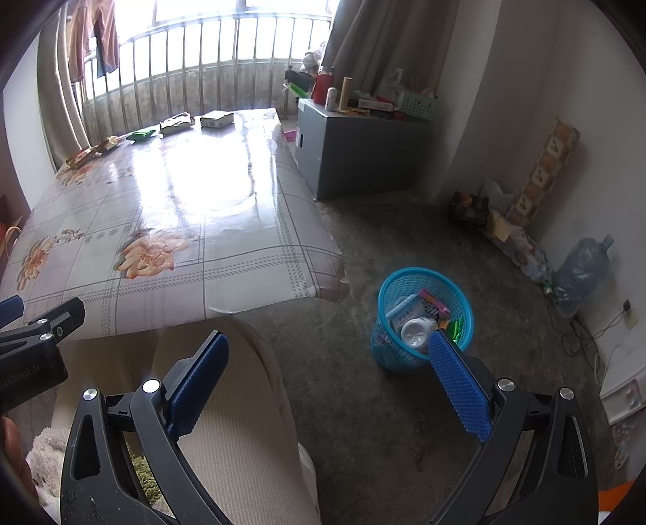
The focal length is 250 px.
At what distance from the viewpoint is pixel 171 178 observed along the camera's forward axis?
315mm

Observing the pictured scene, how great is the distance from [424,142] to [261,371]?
124.0 cm

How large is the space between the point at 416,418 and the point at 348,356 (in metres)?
0.265

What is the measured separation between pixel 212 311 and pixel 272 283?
5.8 cm

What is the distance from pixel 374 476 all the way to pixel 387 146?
123.1 cm

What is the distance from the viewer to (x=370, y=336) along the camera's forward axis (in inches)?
27.91

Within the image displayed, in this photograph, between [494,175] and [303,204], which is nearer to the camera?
[303,204]

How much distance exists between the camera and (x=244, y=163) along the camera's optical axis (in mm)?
353

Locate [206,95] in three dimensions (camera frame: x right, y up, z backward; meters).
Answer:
(-1.048, 1.437, -1.533)

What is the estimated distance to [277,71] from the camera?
62.51 inches

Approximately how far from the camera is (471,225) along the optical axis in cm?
109.1

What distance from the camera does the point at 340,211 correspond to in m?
1.079

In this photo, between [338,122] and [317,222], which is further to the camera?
[338,122]

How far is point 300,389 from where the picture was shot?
1.911 feet

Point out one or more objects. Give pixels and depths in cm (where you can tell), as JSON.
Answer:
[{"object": "blue mesh basket", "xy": [464, 307]}, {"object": "water jug", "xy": [582, 266]}, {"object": "grey cabinet", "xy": [355, 149], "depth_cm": 97.8}, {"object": "white bottle", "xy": [418, 331], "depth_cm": 47.7}]

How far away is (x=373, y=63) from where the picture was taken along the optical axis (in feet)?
3.114

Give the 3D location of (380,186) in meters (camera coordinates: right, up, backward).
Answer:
(0.255, 0.403, -1.202)

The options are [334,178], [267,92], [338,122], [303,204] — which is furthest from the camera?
[267,92]
